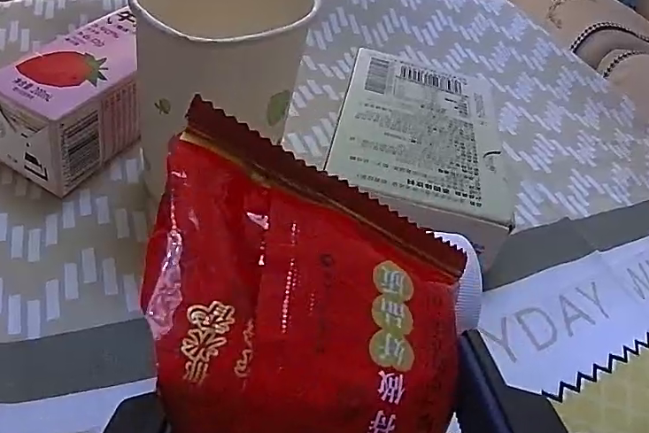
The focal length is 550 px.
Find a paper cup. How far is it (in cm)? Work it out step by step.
Location: (220, 1)
Edge pixels: (138, 82), (298, 67)
Size in the image = sqrt((298 - 138)**2 + (82 - 67)**2) = 161 px
Actual size ~ 5.2 cm
Distance = focal length * actual size / size in the image = 550 * 5.2 / 161 = 17.8 cm
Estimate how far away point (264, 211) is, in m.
0.100
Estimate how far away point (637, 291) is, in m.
0.220
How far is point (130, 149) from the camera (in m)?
0.230
